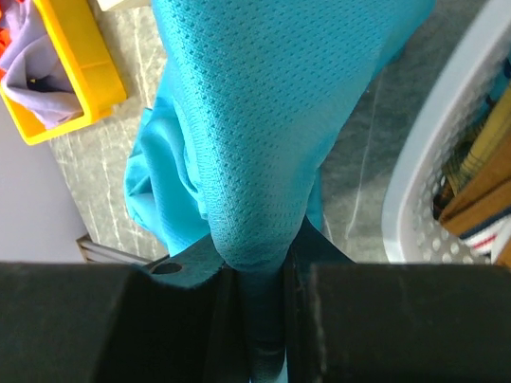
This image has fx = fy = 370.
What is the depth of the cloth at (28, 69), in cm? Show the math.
Physical size ≈ 14.6 cm
Edge pixels: (3, 13), (54, 126)
Size in pixels = √((54 − 3)² + (126 − 13)²) = 124 px
Depth = focal length × physical size / size in pixels = 370 × 14.6 / 124 = 43.6 cm
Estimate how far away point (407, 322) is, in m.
0.031
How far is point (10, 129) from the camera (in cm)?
68.4
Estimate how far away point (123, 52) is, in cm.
44.4
